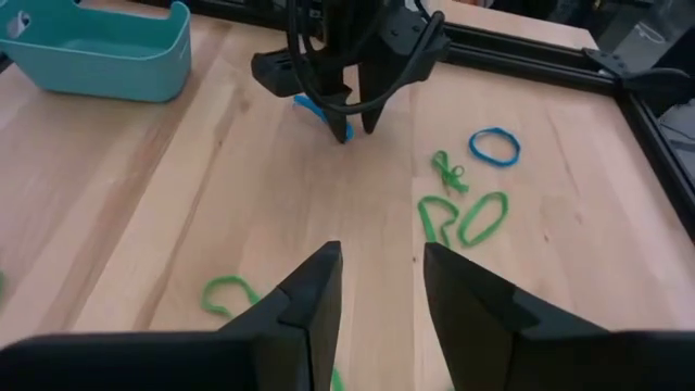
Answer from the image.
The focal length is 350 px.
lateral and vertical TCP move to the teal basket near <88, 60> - 9.3 in to the left, 2.4 in up.
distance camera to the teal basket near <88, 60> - 11.8 in.
